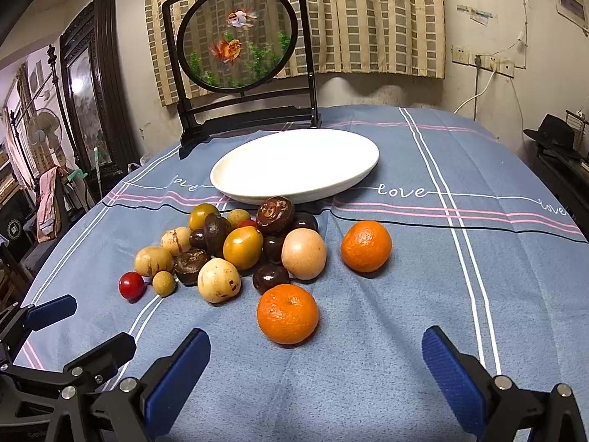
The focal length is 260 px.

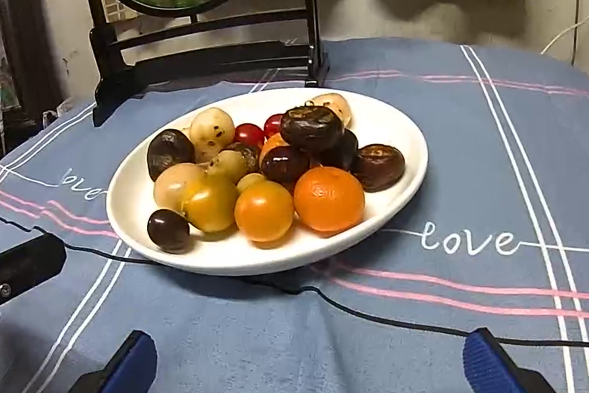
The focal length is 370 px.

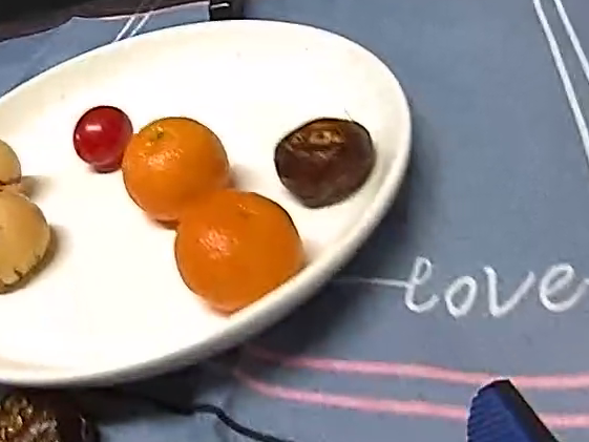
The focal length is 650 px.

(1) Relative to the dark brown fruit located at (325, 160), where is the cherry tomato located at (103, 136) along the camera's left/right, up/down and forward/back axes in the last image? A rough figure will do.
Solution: Left 10 centimeters / up 2 centimeters / forward 7 centimeters
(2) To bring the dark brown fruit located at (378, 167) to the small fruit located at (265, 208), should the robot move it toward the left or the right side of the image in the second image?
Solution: Left
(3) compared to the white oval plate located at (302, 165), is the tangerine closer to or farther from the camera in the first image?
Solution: Closer
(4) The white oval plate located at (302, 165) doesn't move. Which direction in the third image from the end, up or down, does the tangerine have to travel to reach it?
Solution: Up
